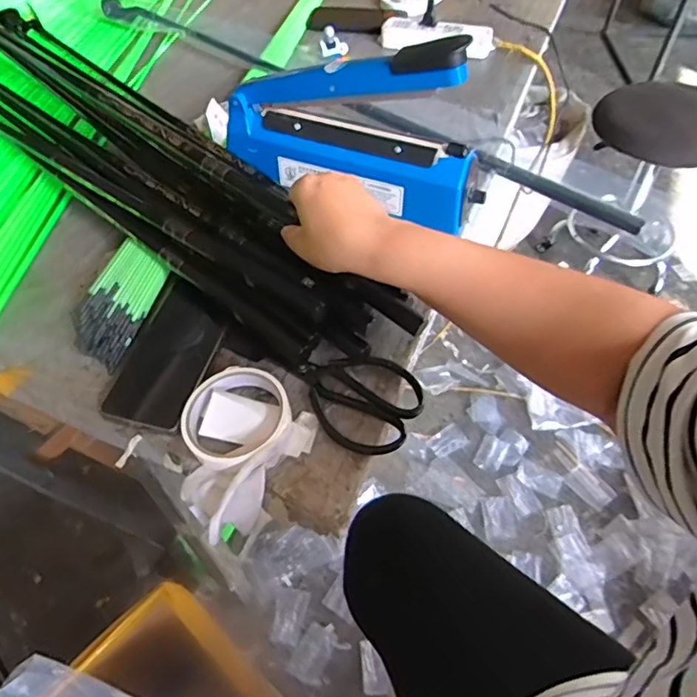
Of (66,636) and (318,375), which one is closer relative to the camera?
(318,375)

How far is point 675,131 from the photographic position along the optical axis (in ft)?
3.453

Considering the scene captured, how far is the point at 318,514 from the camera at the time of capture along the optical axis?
1.396 feet

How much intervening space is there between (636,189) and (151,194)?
1.153 m

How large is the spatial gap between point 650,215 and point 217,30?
1130 mm

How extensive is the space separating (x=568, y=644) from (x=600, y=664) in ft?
0.107

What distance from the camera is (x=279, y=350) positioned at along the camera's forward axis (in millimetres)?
473

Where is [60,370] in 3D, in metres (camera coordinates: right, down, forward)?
(-0.261, 0.019, 0.495)

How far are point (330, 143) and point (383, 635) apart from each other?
546 mm

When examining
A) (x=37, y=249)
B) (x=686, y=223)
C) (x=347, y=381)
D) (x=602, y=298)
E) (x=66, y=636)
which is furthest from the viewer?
(x=686, y=223)

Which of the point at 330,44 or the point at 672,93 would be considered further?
the point at 672,93

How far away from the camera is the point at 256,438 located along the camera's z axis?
18.02 inches

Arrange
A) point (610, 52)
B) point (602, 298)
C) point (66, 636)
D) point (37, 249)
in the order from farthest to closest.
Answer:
1. point (610, 52)
2. point (66, 636)
3. point (37, 249)
4. point (602, 298)

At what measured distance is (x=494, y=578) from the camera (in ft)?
2.100

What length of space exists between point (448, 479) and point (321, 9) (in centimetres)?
95.9

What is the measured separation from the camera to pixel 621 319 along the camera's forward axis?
34.6 centimetres

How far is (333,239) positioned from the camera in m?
0.399

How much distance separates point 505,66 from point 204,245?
0.562 metres

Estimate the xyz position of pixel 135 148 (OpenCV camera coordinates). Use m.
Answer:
(-0.255, -0.239, 0.638)

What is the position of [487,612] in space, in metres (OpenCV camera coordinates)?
(0.148, 0.282, 0.622)

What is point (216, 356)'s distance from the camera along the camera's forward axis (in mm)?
504

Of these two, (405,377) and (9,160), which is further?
(9,160)

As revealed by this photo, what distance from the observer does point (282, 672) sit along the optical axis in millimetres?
1016
